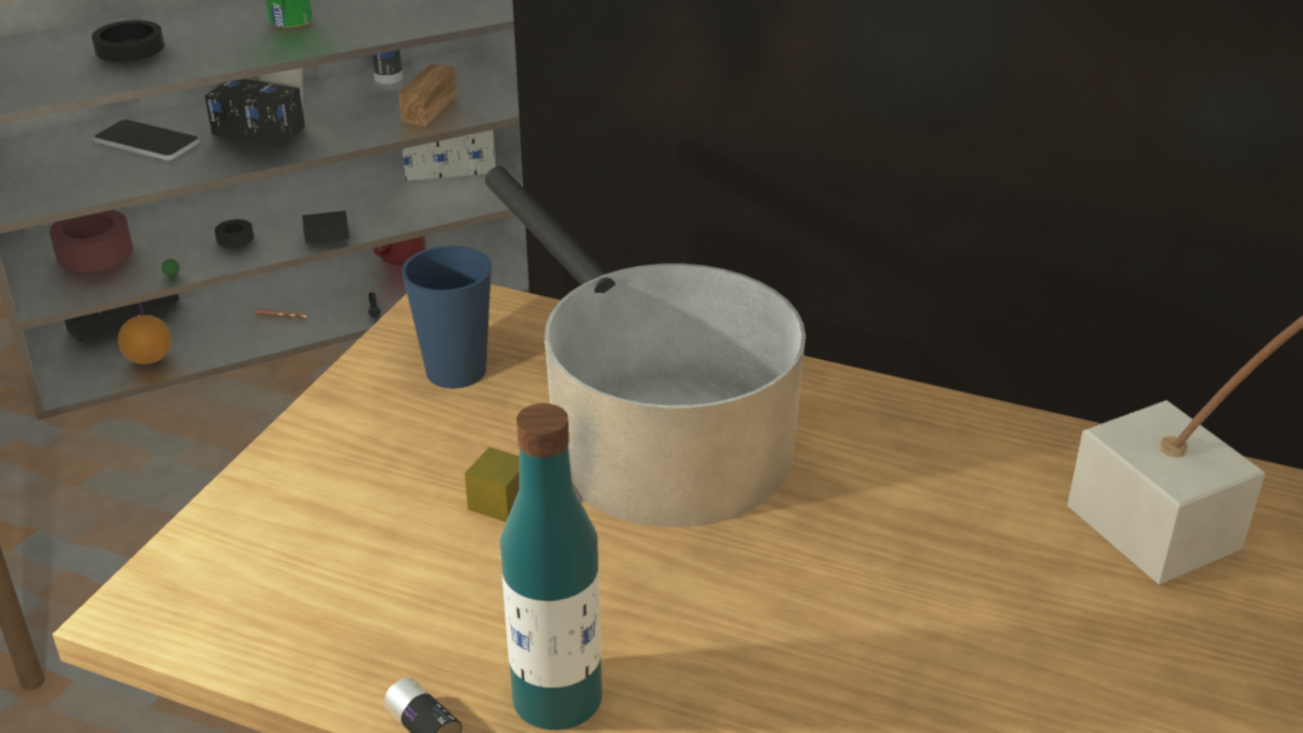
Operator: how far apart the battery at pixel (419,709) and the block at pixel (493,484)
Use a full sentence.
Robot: The 3D distance between the battery at pixel (419,709) and the block at pixel (493,484) comes to 21.6 cm.
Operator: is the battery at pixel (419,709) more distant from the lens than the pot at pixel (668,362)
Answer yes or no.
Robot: no
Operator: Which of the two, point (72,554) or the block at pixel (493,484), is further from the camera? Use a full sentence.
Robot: Between point (72,554) and the block at pixel (493,484), the greater distance from the camera belongs to point (72,554).
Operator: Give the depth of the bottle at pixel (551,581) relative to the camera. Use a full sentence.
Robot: Seen from the camera, the bottle at pixel (551,581) lies at a depth of 89.7 cm.
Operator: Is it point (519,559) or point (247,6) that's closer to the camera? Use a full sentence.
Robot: Looking at point (519,559) and point (247,6), the camera sits closer to point (519,559).
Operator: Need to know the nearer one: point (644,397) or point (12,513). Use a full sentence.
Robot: Measured from the camera, the closer of point (644,397) and point (12,513) is point (644,397).
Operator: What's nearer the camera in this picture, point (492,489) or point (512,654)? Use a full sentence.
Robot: When point (492,489) and point (512,654) are compared by distance to the camera, the closer is point (512,654).
